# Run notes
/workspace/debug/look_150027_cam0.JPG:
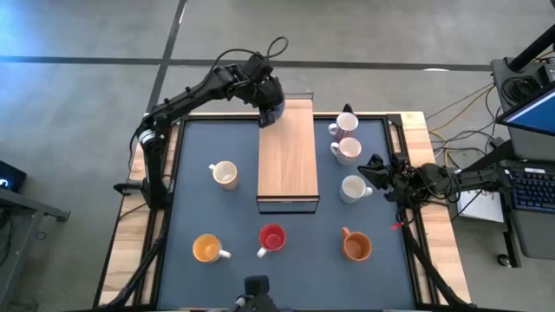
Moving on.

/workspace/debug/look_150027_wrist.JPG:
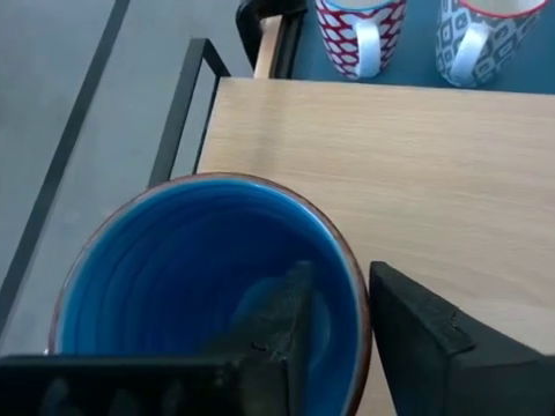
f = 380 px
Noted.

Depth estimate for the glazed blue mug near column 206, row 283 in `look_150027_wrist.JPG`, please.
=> 13.7 centimetres
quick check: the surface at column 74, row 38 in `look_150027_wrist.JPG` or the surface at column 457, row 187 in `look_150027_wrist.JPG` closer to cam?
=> the surface at column 457, row 187 in `look_150027_wrist.JPG`
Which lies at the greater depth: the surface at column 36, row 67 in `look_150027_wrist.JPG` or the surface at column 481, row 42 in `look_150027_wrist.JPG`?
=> the surface at column 36, row 67 in `look_150027_wrist.JPG`
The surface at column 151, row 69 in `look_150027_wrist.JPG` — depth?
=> 156.8 centimetres
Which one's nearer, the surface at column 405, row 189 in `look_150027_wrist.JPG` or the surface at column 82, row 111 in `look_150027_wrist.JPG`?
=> the surface at column 405, row 189 in `look_150027_wrist.JPG`
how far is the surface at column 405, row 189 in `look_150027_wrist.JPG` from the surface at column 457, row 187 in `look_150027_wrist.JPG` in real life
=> 2.7 centimetres
